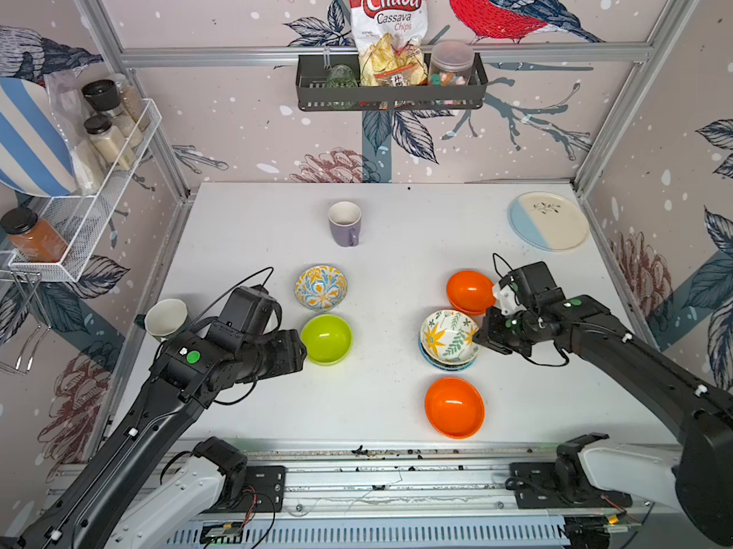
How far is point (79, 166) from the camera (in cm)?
69.5
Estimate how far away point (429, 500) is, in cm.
73.6
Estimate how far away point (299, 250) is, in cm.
109.1
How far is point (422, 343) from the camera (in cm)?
83.8
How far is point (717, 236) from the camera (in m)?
0.804
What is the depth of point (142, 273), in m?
1.106
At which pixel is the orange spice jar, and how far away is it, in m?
(30, 239), 0.622 m
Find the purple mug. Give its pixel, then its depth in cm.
(344, 217), 110.1 cm
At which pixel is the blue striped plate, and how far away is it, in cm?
(14, 125), 68.1 cm
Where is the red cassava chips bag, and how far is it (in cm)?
(388, 0), 80.4 cm
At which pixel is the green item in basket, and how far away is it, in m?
(335, 79), 0.934 m
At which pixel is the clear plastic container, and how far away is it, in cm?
(452, 60), 83.0 cm
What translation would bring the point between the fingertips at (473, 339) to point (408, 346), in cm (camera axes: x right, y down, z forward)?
-12.3, 3.8, 7.5
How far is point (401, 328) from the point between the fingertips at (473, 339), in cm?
17.1
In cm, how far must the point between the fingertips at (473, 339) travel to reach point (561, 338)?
25.4
